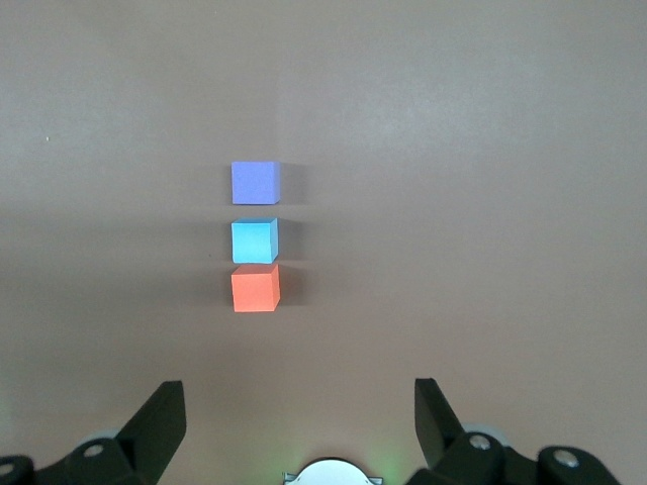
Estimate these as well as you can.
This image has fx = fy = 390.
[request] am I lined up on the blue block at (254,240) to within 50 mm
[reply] no
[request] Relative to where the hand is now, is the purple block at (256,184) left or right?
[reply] left
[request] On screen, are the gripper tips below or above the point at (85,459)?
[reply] above
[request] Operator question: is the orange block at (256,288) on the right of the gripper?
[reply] no
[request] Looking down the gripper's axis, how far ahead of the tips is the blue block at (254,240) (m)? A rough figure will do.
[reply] approx. 0.42 m
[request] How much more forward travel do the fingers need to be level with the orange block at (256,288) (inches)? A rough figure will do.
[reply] approx. 17 in
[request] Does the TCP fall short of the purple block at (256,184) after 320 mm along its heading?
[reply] yes
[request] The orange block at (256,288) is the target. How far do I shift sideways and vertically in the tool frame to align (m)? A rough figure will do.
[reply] 0.09 m to the left and 0.06 m down
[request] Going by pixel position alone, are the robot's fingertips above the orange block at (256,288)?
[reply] no
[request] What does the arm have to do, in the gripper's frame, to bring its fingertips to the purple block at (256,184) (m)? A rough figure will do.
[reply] 0.08 m to the left, 0.10 m up and 0.41 m forward
